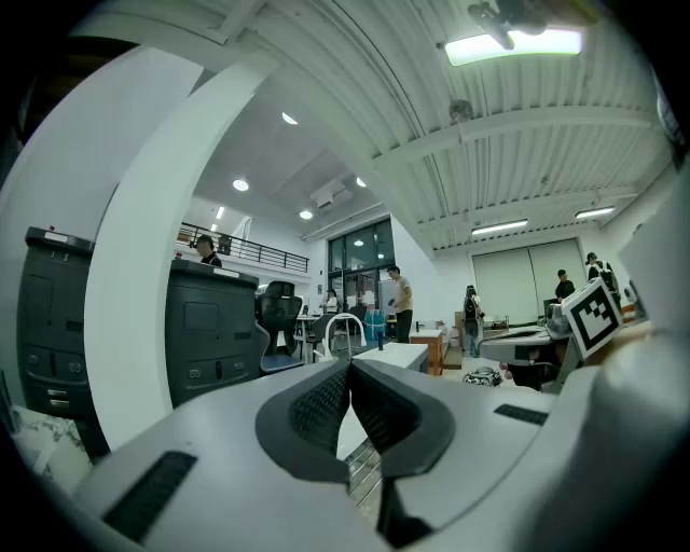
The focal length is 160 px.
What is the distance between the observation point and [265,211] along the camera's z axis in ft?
19.43

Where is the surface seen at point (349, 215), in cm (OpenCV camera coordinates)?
(14.1, -251.5, 616.1)

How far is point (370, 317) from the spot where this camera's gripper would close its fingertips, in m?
4.73

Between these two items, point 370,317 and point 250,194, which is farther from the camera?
point 250,194

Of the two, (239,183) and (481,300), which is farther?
(239,183)

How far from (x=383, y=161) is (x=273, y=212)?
5.86 meters

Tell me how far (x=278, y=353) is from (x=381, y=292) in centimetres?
452.2

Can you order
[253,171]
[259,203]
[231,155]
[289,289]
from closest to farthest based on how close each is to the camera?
[289,289], [231,155], [253,171], [259,203]

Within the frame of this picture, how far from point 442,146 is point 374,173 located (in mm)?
796

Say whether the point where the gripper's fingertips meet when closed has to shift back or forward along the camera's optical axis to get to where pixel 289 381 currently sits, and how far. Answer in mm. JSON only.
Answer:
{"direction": "back", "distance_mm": 37}

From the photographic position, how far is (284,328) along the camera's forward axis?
1.60 meters

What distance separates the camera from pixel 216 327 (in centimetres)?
62.3

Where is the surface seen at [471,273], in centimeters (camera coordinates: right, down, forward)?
(349.8, -15.6, 390.0)

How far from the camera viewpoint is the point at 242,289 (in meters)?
0.79

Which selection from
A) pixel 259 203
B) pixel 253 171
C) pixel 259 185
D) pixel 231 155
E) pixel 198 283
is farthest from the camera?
pixel 259 203

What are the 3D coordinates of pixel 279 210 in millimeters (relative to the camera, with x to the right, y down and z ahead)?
(-2820, -2896, 6345)

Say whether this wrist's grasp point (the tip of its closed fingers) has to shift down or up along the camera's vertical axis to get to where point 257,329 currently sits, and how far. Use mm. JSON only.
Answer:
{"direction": "down", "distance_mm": 286}

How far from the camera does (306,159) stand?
4115mm

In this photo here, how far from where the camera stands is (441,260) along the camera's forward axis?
441.5cm

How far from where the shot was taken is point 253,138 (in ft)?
10.53

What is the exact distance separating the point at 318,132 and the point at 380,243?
16.454ft

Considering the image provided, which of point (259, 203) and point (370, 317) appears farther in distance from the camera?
point (259, 203)

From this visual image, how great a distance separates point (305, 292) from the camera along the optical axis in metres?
7.17

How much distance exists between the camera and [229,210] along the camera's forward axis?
16.656 ft

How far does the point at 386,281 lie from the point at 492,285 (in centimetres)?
323.5

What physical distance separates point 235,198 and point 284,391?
7.01 metres

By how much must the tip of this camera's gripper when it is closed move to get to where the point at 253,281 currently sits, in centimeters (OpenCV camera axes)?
(-50.4, -3.7, 69.8)
